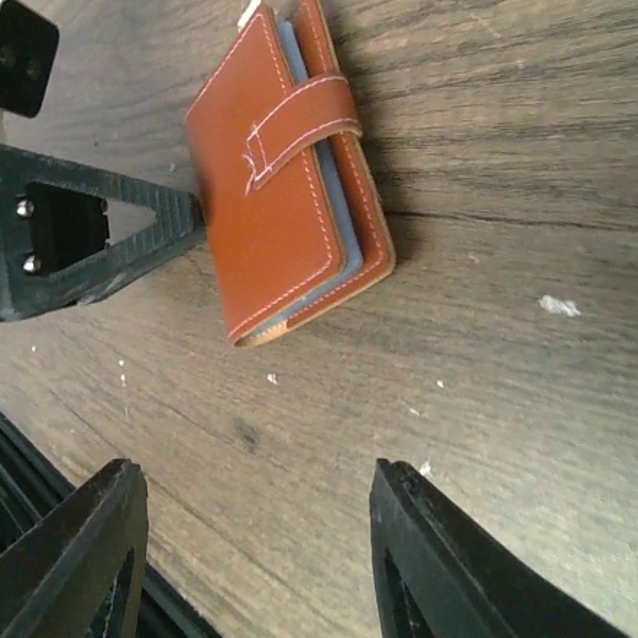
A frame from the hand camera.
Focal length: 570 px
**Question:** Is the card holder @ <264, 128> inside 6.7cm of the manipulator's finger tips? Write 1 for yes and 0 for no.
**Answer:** 0

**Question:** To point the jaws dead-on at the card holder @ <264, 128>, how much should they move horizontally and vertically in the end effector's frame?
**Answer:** right 0.1cm, then up 4.1cm

